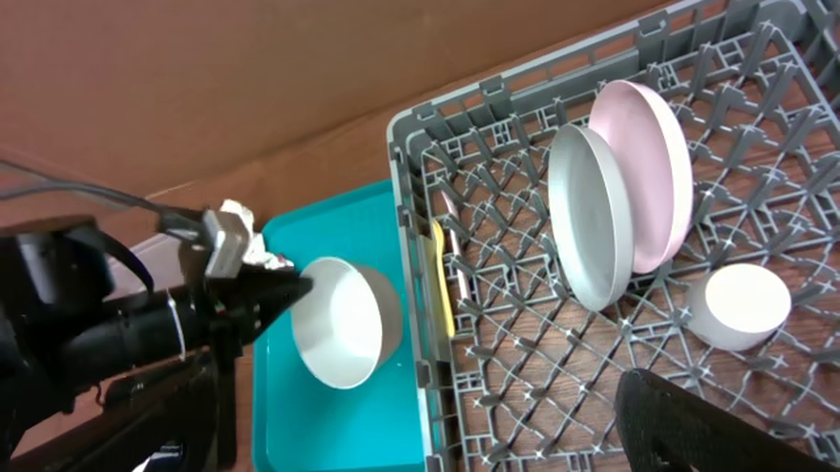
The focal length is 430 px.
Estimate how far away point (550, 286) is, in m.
0.513
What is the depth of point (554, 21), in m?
0.585
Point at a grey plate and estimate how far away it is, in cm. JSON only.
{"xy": [587, 192], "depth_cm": 43.4}
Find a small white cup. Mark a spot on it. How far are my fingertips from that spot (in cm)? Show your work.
Where the fingertips would meet: at (415, 390), depth ≈ 9.5 cm
Small white cup: at (348, 314), depth ≈ 43.3 cm
Ahead = object depth - fingertip depth = 43.3 - 9.5 = 33.8 cm
Right of the fingertips ≈ -6.9 cm
Down from the fingertips ≈ 4.7 cm
Straight-line distance = √(ahead² + right² + down²) = √(33.8² + (-6.9)² + 4.7²) = 34.8 cm
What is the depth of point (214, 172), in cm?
87.9
